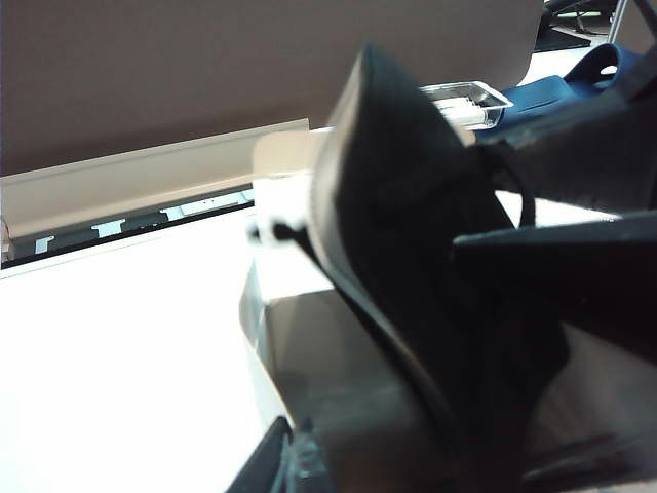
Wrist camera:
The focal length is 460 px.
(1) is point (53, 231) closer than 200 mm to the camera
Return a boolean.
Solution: false
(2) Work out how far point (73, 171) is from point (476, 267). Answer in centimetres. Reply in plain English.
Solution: The distance separating point (73, 171) and point (476, 267) is roughly 53 cm.
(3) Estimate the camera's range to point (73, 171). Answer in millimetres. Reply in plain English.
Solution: Seen from the camera, point (73, 171) lies at a depth of 519 mm.
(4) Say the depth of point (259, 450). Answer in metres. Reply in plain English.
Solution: Seen from the camera, point (259, 450) lies at a depth of 0.08 m.
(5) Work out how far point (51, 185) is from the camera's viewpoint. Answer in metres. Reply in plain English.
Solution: The z-distance from the camera to point (51, 185) is 0.52 m.
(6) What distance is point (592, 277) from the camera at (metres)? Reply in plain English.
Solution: Point (592, 277) appears at a camera distance of 0.10 m.
